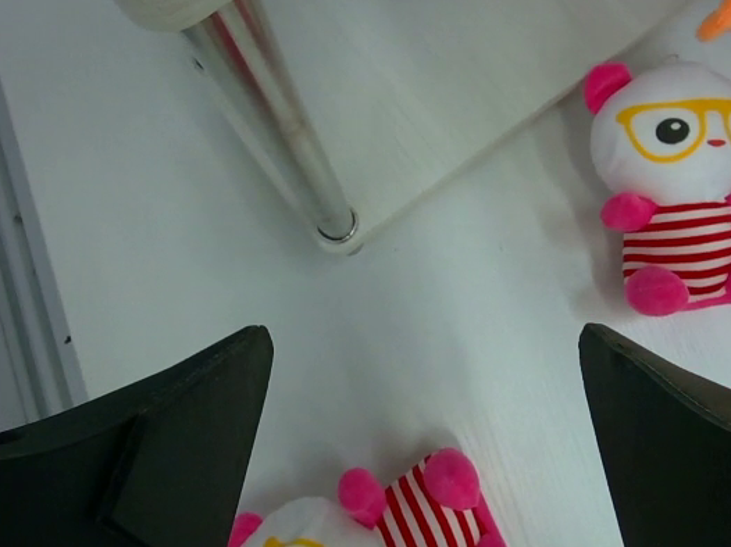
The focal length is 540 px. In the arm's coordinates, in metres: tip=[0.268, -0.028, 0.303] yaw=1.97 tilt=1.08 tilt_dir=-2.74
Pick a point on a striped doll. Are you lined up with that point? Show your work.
Striped doll: at (685, 195)
Going straight down, the gripper lands at: (425, 369)
Offset right in the picture ≈ 0.185 m
Offset up in the picture ≈ 0.119 m
Picture right, in the arm's axes = (cos(yaw), sin(yaw)) = (cos(1.97), sin(1.97)) = (-0.389, 0.921)
Picture up, in the arm's axes = (-sin(yaw), cos(yaw)) = (-0.921, -0.389)
Move = offset right × picture right + offset up × picture up = 0.185 × (-0.389, 0.921) + 0.119 × (-0.921, -0.389) = (-0.182, 0.124) m
Target = tip + move = (0.268, -0.028) + (-0.182, 0.124) = (0.086, 0.096) m
Length of the move = √((-0.182)² + 0.124²) = 0.220 m
Lined up (within 0.02 m)? 0.220 ≥ 0.02, so no
